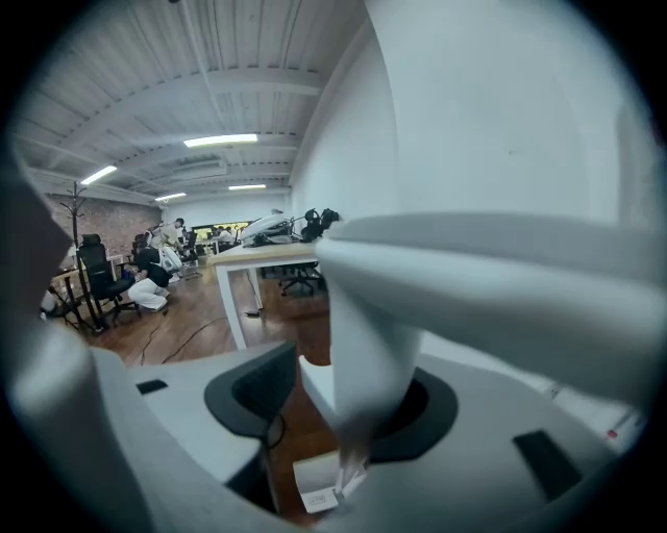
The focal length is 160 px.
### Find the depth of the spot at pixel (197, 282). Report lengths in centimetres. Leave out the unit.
254

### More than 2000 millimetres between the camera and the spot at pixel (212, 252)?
yes

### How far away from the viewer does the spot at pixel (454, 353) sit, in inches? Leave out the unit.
14

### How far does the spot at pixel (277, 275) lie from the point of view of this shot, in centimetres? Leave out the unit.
290

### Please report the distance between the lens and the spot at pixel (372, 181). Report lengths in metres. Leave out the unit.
1.05

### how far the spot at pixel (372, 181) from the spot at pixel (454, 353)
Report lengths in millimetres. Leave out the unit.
1104

